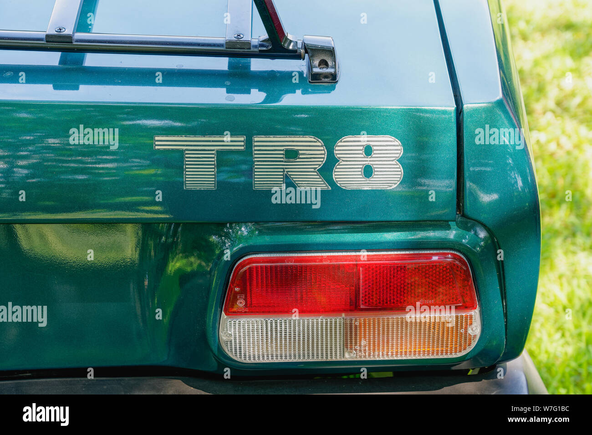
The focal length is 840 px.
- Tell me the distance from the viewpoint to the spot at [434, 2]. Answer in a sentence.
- It's 45.2 inches away.
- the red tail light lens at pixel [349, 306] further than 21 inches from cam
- Yes
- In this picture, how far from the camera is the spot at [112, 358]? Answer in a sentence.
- Its depth is about 41.5 inches.
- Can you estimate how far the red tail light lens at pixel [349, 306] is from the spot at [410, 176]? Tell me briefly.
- Just about 7.0 inches.
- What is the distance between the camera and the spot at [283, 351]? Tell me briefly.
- Roughly 41.0 inches.
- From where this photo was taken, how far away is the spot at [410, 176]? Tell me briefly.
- Estimated at 39.5 inches.
